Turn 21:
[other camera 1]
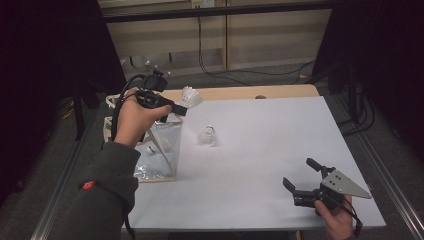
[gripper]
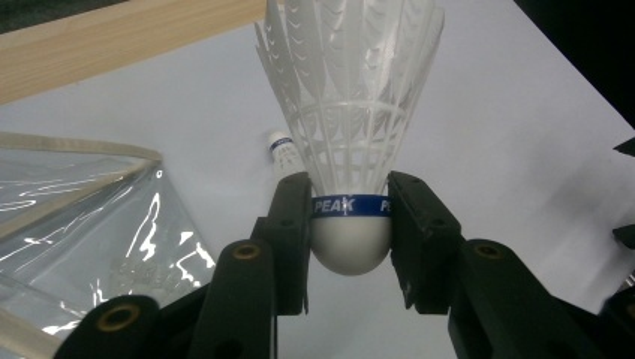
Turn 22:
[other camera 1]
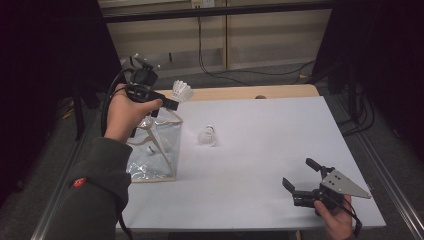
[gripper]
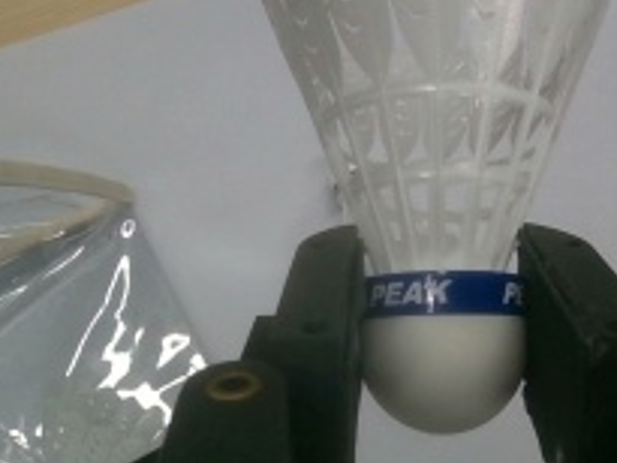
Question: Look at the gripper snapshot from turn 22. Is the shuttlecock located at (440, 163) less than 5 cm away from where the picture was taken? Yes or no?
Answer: no

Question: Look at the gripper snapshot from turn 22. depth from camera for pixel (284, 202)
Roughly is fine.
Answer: It's about 36 cm away.

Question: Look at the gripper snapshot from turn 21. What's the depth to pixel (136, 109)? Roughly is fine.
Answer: Close to 32 cm.

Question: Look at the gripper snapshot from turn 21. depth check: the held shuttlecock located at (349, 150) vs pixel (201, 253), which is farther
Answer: I think pixel (201, 253).

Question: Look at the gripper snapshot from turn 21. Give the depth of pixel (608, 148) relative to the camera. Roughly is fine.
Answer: I'd estimate 45 cm.

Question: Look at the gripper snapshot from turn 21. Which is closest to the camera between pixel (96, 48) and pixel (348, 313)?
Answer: pixel (348, 313)

